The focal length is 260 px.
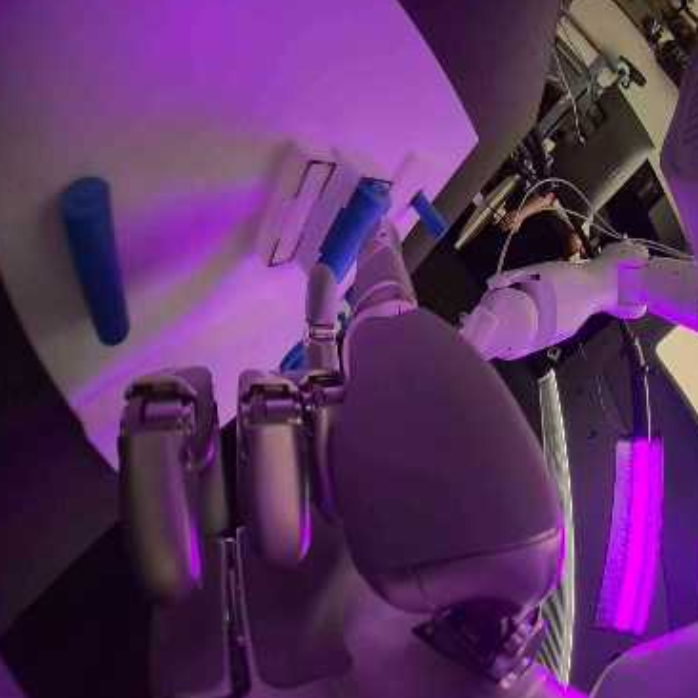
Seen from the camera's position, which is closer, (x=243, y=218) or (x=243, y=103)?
(x=243, y=103)

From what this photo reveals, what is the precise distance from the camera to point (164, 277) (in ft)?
0.31

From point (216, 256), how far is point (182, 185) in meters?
0.04

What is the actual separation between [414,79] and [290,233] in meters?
0.10

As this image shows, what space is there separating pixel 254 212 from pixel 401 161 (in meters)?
0.12

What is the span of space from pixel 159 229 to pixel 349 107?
3.61 inches

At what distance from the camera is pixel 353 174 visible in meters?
0.12

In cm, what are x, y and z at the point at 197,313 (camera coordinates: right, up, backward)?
(-8.5, 1.5, -12.9)

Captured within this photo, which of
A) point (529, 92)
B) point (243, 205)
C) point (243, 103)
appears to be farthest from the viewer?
point (529, 92)

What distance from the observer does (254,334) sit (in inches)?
8.22

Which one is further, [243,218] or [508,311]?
[508,311]

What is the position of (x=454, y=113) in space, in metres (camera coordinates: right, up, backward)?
(0.085, 0.156, -0.165)

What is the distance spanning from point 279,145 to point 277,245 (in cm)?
4.2

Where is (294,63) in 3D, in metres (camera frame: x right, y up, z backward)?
(-0.020, 0.078, -0.066)

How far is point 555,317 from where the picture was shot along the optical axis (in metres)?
0.31

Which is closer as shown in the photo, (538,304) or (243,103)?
(243,103)

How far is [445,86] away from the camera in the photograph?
129 millimetres

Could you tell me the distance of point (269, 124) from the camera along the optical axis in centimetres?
8.0

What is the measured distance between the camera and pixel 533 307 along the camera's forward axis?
304 millimetres

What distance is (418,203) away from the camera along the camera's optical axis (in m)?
0.23

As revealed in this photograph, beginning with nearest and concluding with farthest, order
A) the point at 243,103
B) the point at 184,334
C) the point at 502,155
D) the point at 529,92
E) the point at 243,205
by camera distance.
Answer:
the point at 243,103 → the point at 243,205 → the point at 184,334 → the point at 529,92 → the point at 502,155

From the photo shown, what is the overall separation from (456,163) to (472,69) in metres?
0.13

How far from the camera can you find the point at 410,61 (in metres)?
0.10
